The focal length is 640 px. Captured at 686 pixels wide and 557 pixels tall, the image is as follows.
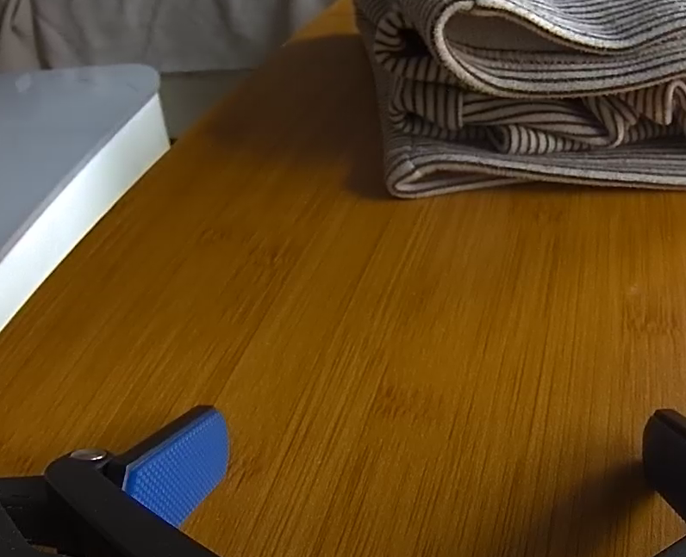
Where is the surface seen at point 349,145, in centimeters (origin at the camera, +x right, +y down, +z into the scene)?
(0.2, -5.6, 26.9)

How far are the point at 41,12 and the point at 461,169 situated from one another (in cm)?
122.4

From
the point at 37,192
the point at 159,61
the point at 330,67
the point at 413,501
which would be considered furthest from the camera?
the point at 159,61

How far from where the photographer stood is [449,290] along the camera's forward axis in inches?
7.72

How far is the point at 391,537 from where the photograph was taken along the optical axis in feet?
0.449

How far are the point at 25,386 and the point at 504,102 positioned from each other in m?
0.190

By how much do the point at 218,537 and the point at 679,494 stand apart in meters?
0.101

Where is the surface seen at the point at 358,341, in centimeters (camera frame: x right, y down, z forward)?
(0.4, 1.8, 18.4)

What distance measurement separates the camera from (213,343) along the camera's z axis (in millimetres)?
188

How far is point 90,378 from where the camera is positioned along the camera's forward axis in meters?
0.181

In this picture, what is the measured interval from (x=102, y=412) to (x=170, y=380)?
0.022 metres

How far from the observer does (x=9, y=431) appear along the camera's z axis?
6.58 inches

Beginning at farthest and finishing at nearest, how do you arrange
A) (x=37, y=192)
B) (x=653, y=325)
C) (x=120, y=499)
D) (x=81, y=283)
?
1. (x=37, y=192)
2. (x=81, y=283)
3. (x=653, y=325)
4. (x=120, y=499)

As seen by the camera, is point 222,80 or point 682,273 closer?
point 682,273

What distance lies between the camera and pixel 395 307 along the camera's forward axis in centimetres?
19.3

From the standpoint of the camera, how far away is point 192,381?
0.177m

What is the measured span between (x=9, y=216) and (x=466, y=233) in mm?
409

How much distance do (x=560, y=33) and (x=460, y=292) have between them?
8.9 cm

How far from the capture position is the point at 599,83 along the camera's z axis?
0.633 ft

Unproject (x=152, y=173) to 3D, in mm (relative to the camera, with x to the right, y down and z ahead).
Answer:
(-82, -44, 265)

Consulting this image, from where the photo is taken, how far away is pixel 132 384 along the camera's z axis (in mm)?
179

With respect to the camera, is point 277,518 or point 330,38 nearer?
point 277,518

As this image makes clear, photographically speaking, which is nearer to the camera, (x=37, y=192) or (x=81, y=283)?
(x=81, y=283)
